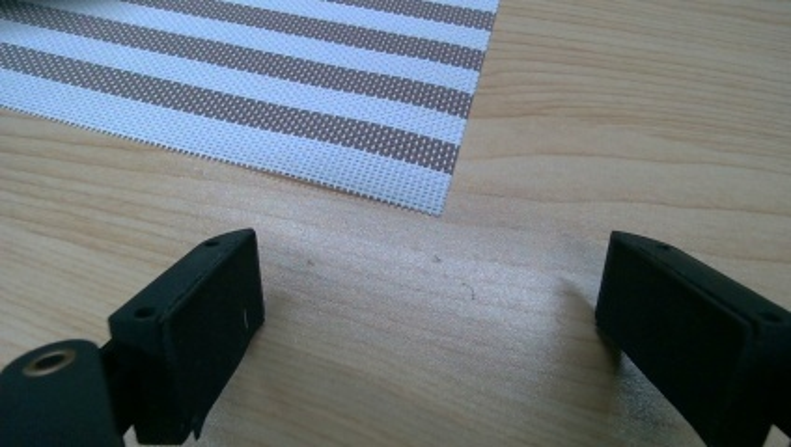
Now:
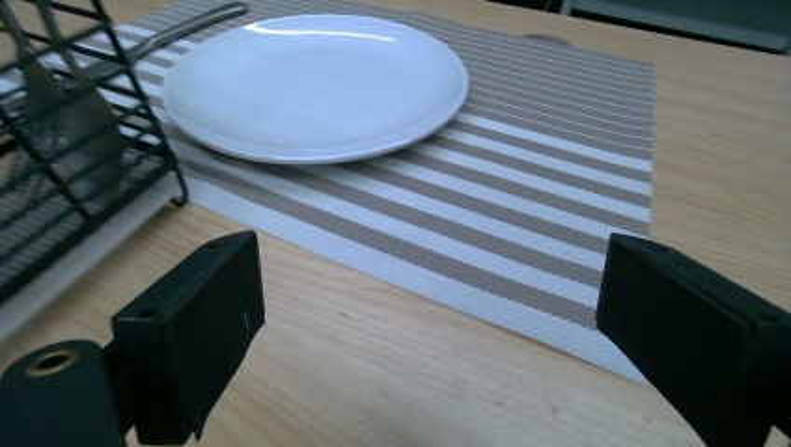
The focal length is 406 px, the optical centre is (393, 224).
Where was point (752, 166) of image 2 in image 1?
out of view
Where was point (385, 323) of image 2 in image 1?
[95, 186]
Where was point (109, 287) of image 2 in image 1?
out of view
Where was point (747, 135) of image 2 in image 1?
out of view
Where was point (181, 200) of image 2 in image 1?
out of view
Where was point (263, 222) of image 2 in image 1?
out of view
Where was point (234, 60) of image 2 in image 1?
out of view
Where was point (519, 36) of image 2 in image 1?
out of view
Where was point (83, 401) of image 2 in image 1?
on the gripper
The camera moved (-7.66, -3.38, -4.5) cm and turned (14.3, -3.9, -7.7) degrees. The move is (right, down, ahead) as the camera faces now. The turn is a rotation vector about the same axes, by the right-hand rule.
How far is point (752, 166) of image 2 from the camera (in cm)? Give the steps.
Same point in image 1: out of view, so can't triangulate
Estimated depth ≈ 25.0 cm
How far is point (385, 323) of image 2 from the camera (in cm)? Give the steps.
Same point in image 1: (95, 186)
Lens distortion: small
With the camera's turn undone = (95, 186) rotated by (-14.3, 3.9, 7.7) degrees = (137, 251)
Parallax in x = 137 - 385 = -248 px
Pixels from centre = 137 - 393 = -256 px
Depth = (focal length · move right - pixels from centre · move ahead) / parallax = (406 · (-7.66) - (-256) · (-4.5)) / (-248) = (-3109.96 - 1152) / (-248) = -4261.96 / (-248) = 17.2 cm
